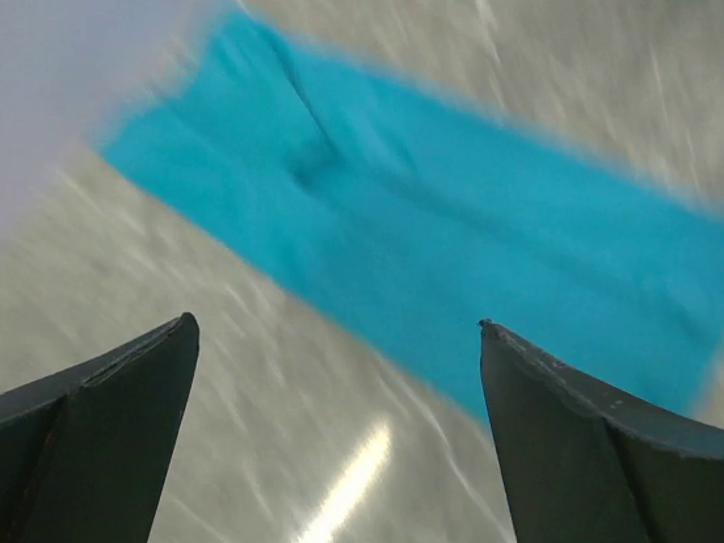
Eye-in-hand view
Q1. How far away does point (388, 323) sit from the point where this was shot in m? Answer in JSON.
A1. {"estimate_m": 0.446}

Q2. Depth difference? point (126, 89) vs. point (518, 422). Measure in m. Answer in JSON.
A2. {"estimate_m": 0.422}

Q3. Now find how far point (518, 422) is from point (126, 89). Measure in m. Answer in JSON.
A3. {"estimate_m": 0.556}

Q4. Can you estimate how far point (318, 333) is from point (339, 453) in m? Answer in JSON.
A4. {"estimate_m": 0.103}

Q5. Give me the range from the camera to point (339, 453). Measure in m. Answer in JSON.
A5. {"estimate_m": 0.418}

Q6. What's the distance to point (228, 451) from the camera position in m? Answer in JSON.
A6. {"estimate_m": 0.434}

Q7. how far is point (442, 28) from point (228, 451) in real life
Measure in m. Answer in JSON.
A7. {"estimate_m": 0.489}

